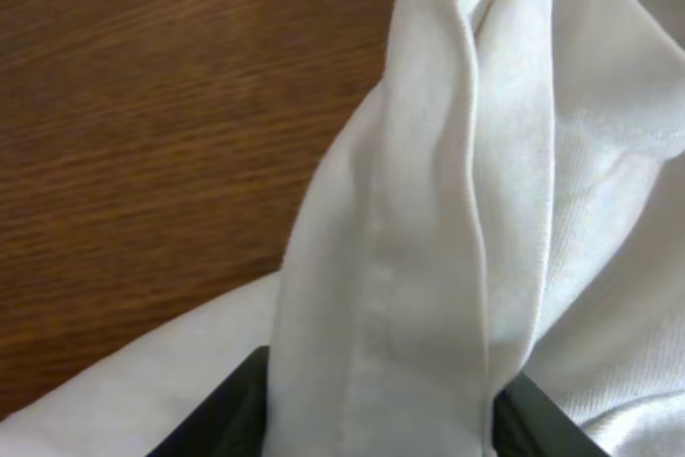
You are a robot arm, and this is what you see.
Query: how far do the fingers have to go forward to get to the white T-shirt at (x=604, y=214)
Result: About 13 millimeters
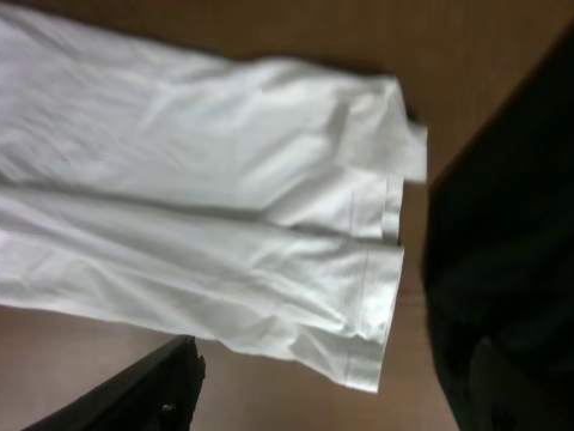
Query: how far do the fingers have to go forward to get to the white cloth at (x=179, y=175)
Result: About 240 millimeters
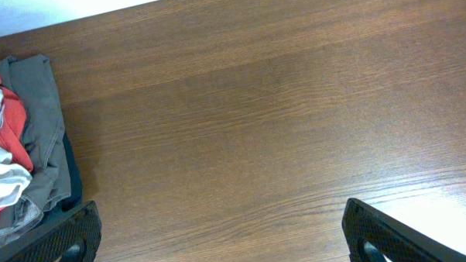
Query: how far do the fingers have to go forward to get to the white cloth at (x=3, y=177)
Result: About 176 millimeters
